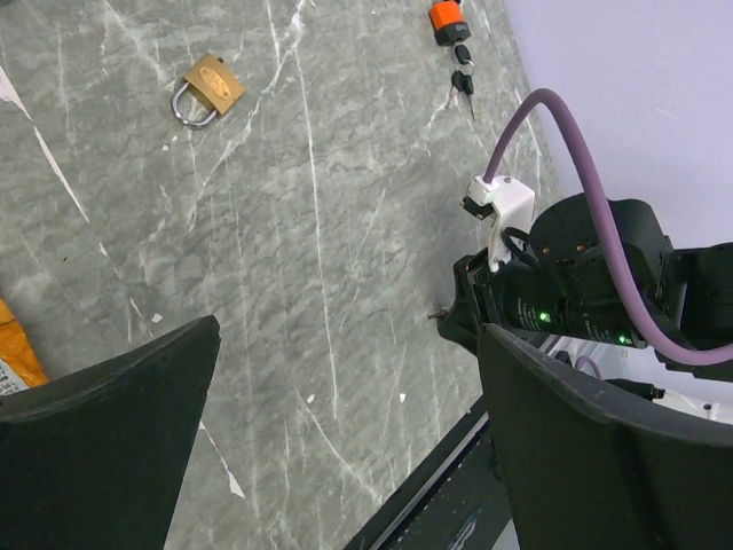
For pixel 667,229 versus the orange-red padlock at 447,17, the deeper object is pixel 667,229.
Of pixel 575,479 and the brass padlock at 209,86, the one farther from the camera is the brass padlock at 209,86.
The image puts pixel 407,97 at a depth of 481 mm.
